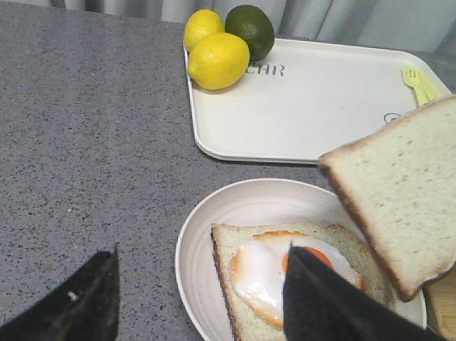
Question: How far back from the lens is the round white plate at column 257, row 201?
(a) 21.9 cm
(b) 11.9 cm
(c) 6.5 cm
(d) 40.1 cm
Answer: (d)

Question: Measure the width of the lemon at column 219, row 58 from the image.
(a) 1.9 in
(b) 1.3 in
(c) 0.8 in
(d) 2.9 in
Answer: (d)

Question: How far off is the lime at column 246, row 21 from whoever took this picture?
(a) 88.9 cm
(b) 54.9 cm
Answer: (b)

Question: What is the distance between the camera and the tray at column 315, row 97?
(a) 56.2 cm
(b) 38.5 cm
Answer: (a)

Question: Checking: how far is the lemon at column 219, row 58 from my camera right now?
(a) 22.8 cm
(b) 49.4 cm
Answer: (b)

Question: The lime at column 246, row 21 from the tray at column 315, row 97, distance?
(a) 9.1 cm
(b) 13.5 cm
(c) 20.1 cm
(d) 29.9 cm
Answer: (b)

